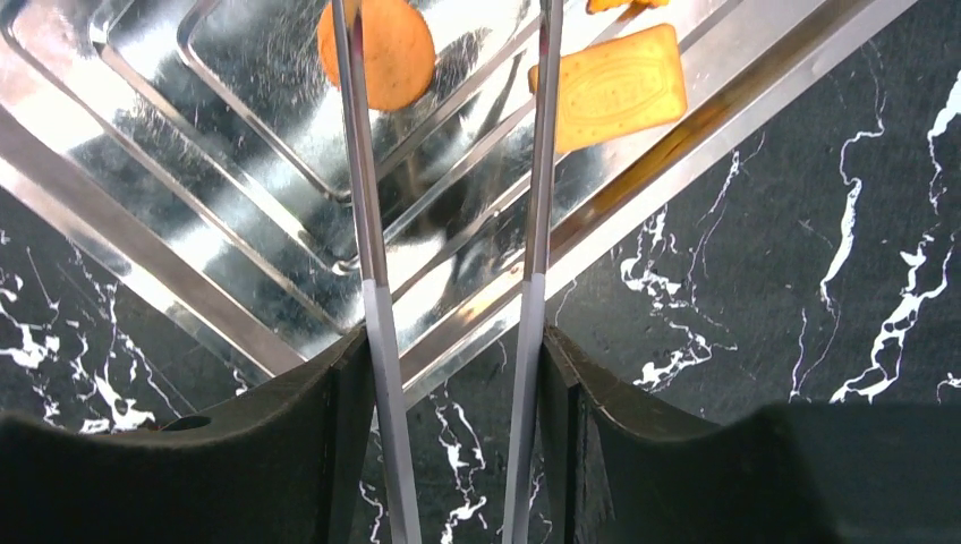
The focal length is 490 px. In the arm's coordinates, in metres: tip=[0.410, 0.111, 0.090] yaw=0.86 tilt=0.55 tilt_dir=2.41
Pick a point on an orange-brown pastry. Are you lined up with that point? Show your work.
Orange-brown pastry: at (622, 95)
Spot straight below the gripper: (458, 264)
Gap right in the picture ≈ 0.064 m
Gap up in the picture ≈ 0.071 m
Picture right, in the arm's axes = (cos(yaw), sin(yaw)) = (cos(0.86), sin(0.86)) = (0.652, 0.758)
Picture up, in the arm's axes = (-sin(yaw), cos(yaw)) = (-0.758, 0.652)
Move = gap right × picture right + gap up × picture up = 0.064 × (0.652, 0.758) + 0.071 × (-0.758, 0.652) = (-0.012, 0.095) m
Goal = tip + move = (0.410, 0.111) + (-0.012, 0.095) = (0.398, 0.206) m
Length of the move = √((-0.012)² + 0.095²) = 0.096 m
Lined up (within 0.02 m)? 0.096 ≥ 0.02, so no
